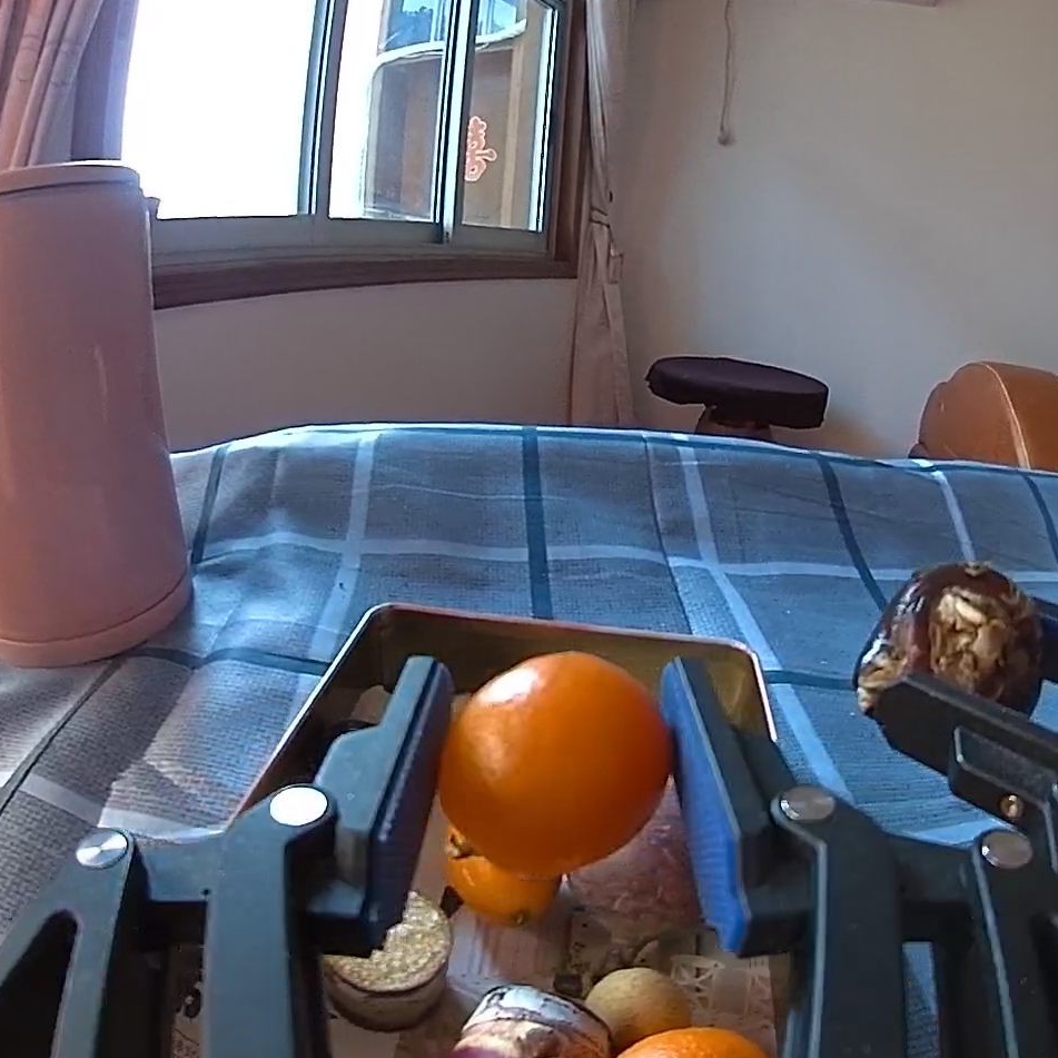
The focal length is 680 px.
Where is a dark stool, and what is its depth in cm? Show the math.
Location: (733, 394)
Edges: (648, 388), (826, 407)
Size in pixels = √((826 - 648)² + (407 - 388)²) = 179 px
Real size ≈ 57.7 cm
Distance = focal length × real size / size in pixels = 680 × 57.7 / 179 = 219.2 cm
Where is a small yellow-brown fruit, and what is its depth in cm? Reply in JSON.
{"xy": [639, 1006], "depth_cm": 13.1}
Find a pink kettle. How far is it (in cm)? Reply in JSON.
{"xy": [40, 411], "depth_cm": 23.8}
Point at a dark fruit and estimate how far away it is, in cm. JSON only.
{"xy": [961, 644], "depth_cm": 12.0}
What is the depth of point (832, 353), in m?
2.362
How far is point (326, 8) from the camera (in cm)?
114.6
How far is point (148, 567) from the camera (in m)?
0.296
